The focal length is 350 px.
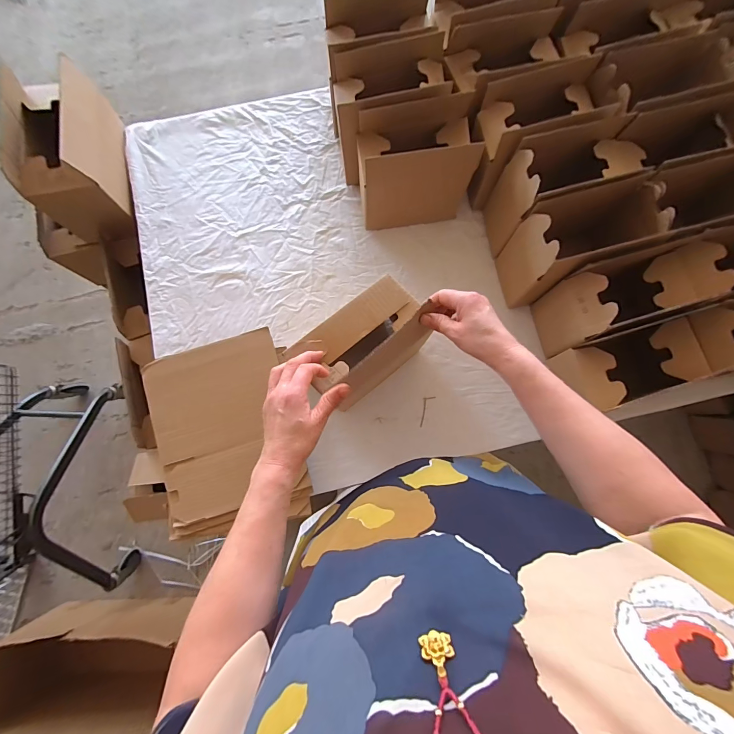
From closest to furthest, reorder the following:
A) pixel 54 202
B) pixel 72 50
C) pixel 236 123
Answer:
pixel 54 202 → pixel 236 123 → pixel 72 50

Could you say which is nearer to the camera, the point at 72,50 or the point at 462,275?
the point at 462,275

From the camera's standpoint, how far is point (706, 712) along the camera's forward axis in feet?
0.45

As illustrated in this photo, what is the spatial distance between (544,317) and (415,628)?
0.60 m

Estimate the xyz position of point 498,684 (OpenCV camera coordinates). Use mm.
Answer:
(60, 145, 160)

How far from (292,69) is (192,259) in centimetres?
152.9

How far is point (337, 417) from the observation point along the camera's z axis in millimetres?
640

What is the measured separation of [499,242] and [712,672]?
64.4cm

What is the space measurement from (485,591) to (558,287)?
55.0 cm

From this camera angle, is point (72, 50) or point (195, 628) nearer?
point (195, 628)

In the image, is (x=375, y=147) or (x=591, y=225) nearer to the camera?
(x=375, y=147)

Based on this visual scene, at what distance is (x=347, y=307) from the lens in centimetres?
49.7

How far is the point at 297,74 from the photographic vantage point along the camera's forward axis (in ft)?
5.44

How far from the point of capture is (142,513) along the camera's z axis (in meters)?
0.69

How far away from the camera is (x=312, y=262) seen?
0.70m

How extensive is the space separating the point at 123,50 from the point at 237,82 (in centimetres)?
57.5

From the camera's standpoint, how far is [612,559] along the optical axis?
0.23m

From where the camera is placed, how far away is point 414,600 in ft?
0.70

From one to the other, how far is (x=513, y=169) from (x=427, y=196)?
5.87 inches

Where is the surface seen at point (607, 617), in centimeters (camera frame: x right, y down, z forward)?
(12.2, 12.7, 17.8)

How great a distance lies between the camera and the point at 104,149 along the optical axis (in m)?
0.66

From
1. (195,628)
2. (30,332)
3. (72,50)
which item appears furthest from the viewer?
(72,50)

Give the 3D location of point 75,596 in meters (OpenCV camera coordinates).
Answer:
(-1.152, 0.908, 1.387)
